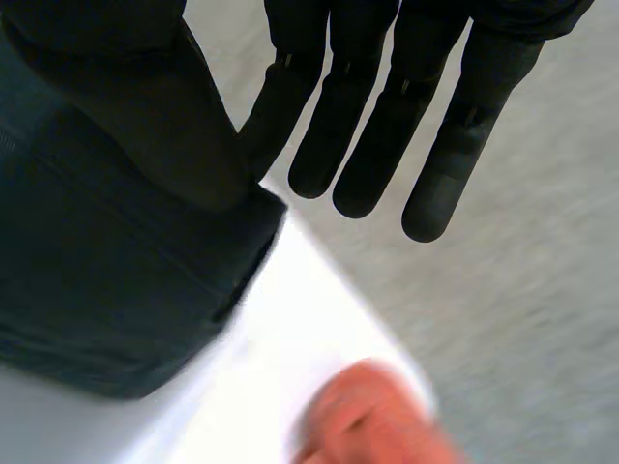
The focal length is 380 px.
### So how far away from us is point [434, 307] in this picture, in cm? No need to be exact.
Approximately 63 cm.

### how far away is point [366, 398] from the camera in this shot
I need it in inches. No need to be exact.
Approximately 11 in.

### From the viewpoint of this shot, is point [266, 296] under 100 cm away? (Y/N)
Y.

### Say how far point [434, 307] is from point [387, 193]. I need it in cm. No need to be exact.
Approximately 20 cm.

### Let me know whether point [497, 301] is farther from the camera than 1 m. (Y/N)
N.

